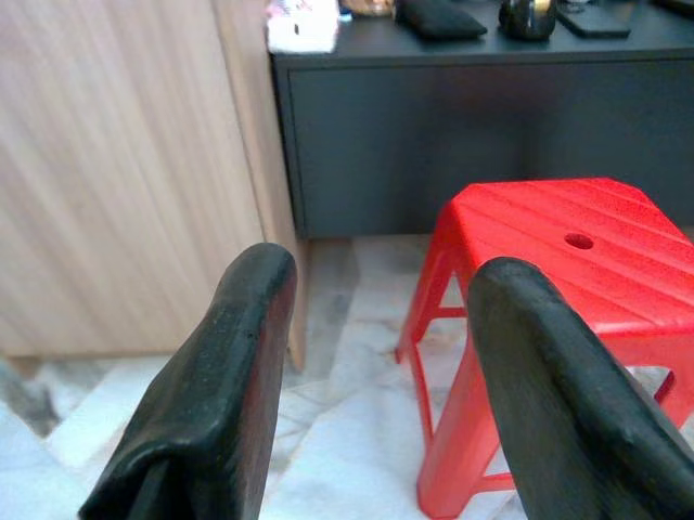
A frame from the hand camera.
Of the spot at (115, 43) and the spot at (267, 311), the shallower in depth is the spot at (267, 311).
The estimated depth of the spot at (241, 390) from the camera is 63 mm.
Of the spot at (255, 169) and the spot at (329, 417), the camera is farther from the spot at (329, 417).
